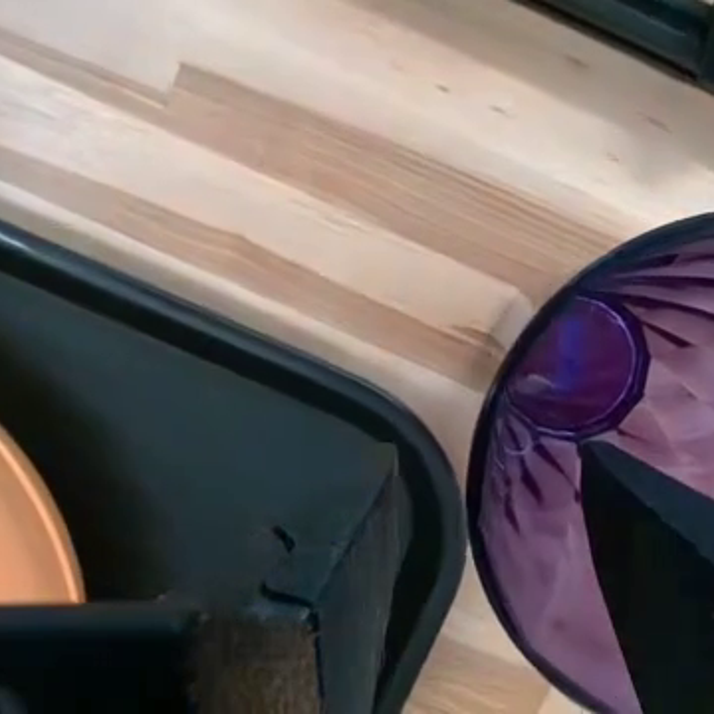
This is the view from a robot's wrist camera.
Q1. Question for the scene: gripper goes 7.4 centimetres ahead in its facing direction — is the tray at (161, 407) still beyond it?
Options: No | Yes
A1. Yes

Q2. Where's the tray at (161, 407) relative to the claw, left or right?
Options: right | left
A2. left

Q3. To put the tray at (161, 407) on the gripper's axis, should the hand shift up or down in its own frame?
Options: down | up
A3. down

